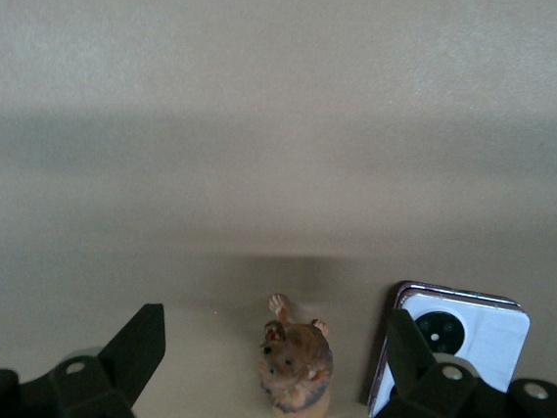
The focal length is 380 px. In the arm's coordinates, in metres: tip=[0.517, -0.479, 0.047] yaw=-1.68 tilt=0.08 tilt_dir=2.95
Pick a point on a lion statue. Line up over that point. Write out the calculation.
Lion statue: pixel (296, 364)
Going straight down, the gripper lands at: (276, 330)
Error right in the picture ≈ 0.008 m
Error up in the picture ≈ -0.010 m
Picture right, in the arm's axes = (cos(yaw), sin(yaw)) = (cos(-1.68), sin(-1.68)) = (-0.109, -0.994)
Picture up, in the arm's axes = (-sin(yaw), cos(yaw)) = (0.994, -0.109)
Move = error right * picture right + error up * picture up = 0.008 * (-0.109, -0.994) + (-0.010) * (0.994, -0.109) = (-0.011, -0.007) m
Goal = tip + move = (0.517, -0.479) + (-0.011, -0.007) = (0.506, -0.486) m
Distance to move = sqrt((-0.011)^2 + (-0.007)^2) = 0.013 m
Lined up before moving (within 0.02 m)? 0.013 < 0.02, so yes
